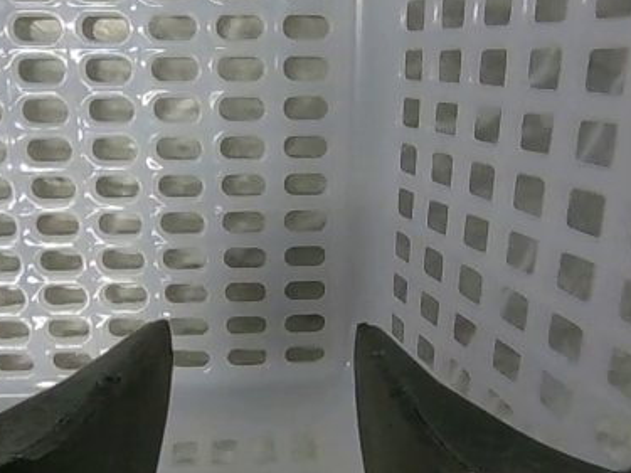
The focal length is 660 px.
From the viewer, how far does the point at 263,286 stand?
0.212m

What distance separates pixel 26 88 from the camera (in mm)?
184

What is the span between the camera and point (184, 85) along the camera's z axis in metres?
0.190

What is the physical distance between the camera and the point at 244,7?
0.185m

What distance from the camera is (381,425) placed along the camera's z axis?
107mm

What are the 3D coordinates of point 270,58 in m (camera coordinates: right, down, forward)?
(-0.013, -0.051, 0.190)

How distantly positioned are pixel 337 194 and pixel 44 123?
0.089 metres

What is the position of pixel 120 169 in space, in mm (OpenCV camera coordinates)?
(-58, -20, 195)

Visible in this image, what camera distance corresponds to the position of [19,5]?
17.5 centimetres

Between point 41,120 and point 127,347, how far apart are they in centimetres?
9.5

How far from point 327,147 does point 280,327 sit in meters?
0.062

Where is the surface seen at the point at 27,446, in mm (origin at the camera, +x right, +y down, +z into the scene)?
(-35, 25, 77)

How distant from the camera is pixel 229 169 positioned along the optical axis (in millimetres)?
198

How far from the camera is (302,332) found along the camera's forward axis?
0.221m

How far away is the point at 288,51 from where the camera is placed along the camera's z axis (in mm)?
190
